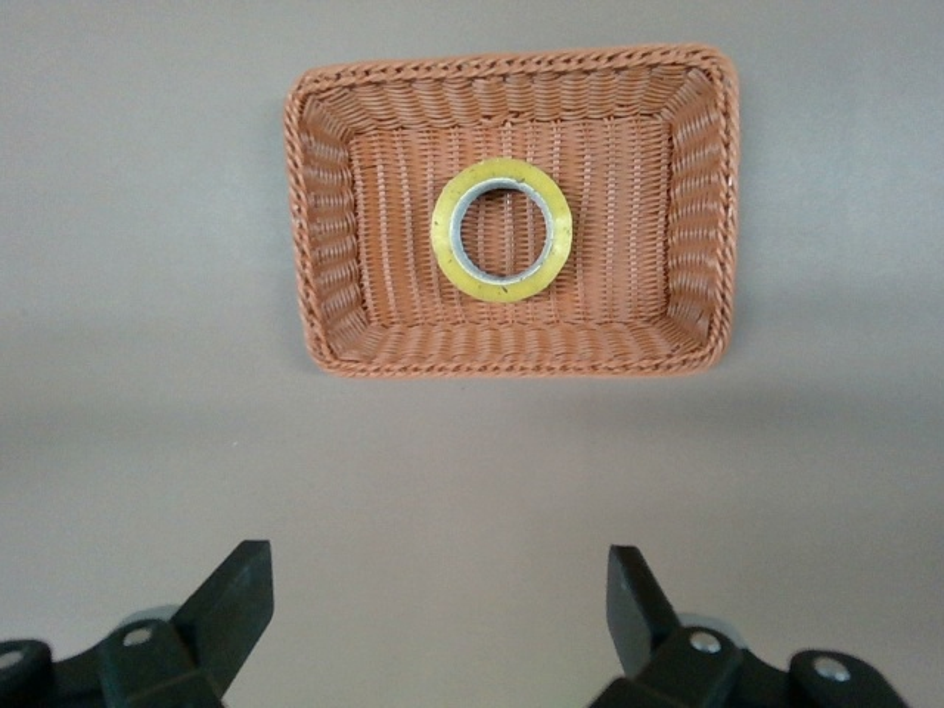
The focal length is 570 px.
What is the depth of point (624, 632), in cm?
13.2
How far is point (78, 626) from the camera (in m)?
0.63
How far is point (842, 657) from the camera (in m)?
0.10
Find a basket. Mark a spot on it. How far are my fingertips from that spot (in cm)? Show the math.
Where the fingertips would meet: at (440, 576), depth ≈ 16.4 cm
Basket: at (630, 126), depth ≈ 47.4 cm
Ahead = object depth - fingertip depth = 47.4 - 16.4 = 31.0 cm
Right of the fingertips ≈ 13.9 cm
Down from the fingertips ≈ -25.7 cm
Distance = √(ahead² + right² + down²) = √(31.0² + 13.9² + (-25.7)²) = 42.6 cm
